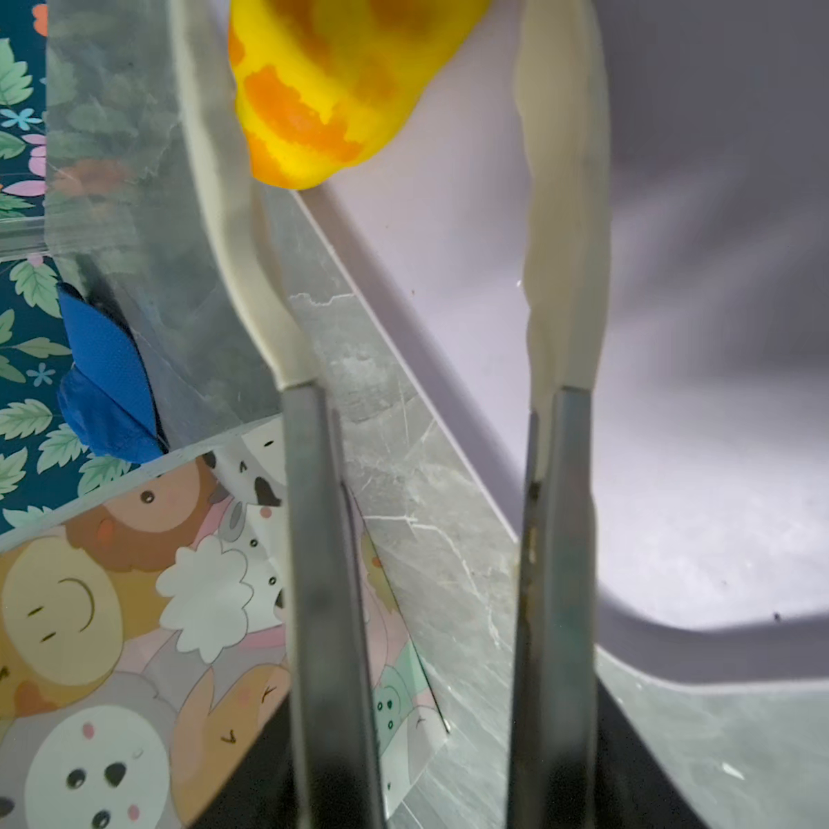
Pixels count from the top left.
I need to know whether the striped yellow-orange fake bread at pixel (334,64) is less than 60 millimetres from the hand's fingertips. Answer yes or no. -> No
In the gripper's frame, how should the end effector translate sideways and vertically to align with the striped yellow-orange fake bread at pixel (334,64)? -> Left 27 millimetres, up 106 millimetres
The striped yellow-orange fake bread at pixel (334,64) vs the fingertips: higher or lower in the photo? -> Higher
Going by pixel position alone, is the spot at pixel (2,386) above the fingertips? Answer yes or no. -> Yes
